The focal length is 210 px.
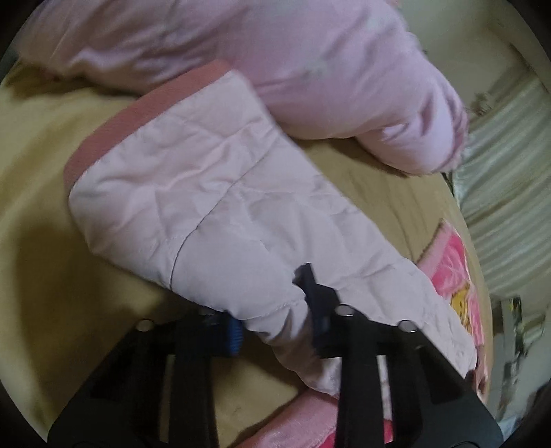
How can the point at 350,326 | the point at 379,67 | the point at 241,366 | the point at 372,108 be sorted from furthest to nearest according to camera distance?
the point at 372,108 → the point at 379,67 → the point at 241,366 → the point at 350,326

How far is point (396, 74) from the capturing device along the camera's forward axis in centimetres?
14.7

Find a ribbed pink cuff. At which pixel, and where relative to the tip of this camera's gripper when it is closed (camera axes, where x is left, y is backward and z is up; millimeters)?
(138,114), offset (77, 40, 94)

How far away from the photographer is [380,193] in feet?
1.056

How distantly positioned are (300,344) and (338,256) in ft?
0.259

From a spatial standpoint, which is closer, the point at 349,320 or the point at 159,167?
the point at 349,320

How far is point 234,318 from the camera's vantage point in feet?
0.271

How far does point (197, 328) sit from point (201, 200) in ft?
0.230

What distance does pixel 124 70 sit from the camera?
0.347 ft

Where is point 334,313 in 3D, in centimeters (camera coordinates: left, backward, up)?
(-2.4, -7.7, -3.8)

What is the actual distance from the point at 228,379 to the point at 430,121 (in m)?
0.403

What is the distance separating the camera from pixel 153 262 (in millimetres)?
88

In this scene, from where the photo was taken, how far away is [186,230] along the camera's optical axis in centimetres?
9.9

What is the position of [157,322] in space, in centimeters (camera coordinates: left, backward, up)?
(6.4, -9.2, -5.5)

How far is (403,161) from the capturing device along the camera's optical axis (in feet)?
1.084

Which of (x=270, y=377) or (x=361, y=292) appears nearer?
(x=270, y=377)

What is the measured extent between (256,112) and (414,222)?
371 mm

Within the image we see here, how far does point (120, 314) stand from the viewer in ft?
0.271
